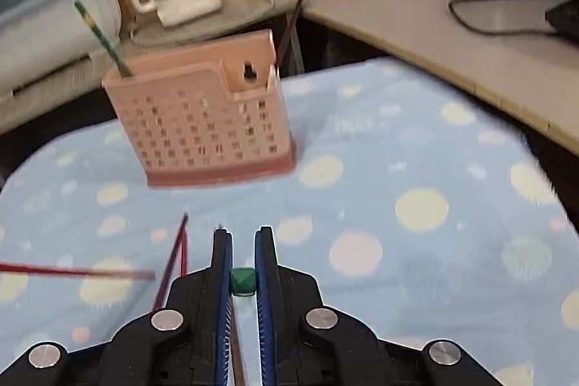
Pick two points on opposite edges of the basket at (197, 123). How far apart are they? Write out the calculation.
Real span ≈ 16.2 cm
Edge pixels: (185, 48), (213, 184)
Apparent span = √((213 - 185)² + (184 - 48)²) = 139 px
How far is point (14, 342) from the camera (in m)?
0.323
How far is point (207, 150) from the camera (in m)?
0.442
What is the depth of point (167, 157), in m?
0.459
